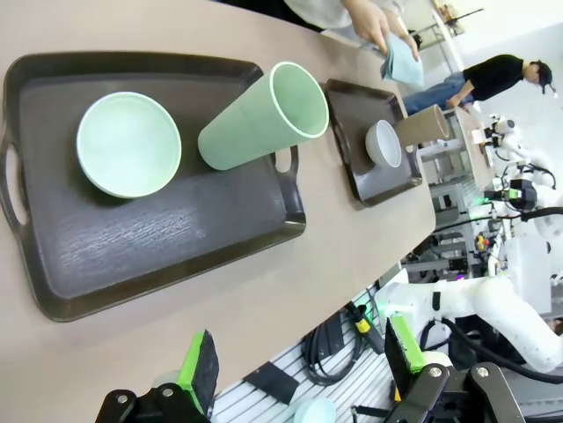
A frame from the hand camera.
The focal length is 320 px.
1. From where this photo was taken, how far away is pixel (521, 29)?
approx. 240.3 cm
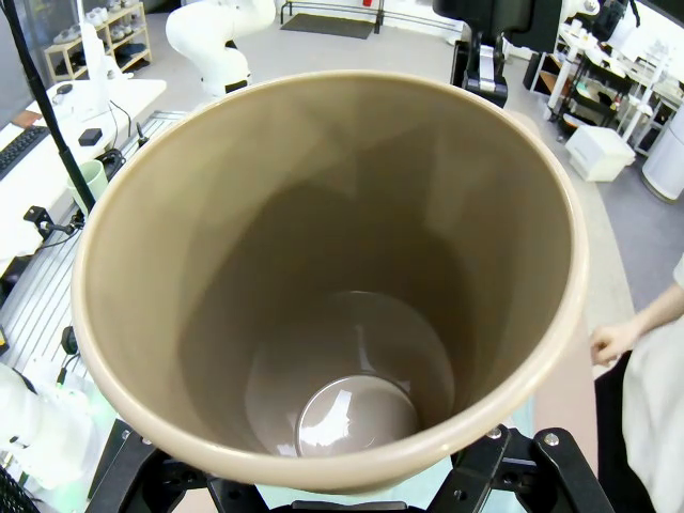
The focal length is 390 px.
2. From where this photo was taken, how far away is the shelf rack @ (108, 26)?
approx. 221.0 cm
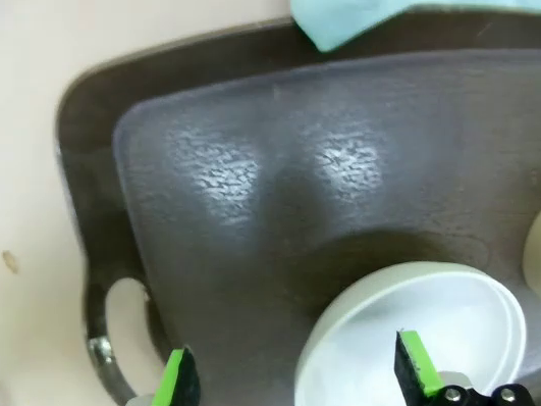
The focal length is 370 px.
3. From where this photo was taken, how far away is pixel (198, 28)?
approx. 16.1 cm
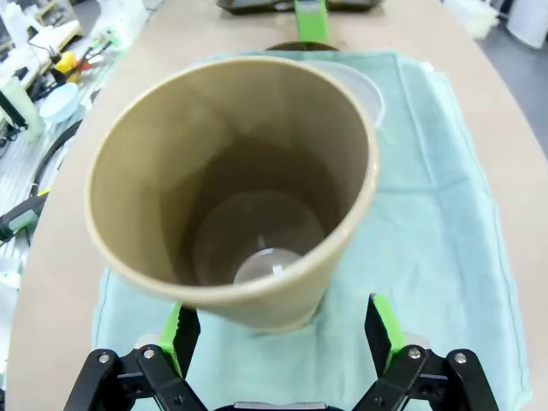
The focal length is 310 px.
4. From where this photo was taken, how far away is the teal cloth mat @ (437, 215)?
approx. 23.2 cm
